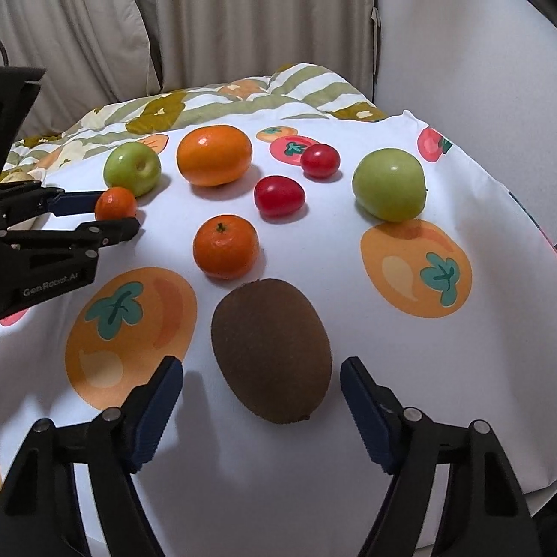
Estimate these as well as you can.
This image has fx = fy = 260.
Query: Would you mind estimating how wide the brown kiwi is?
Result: around 0.046 metres
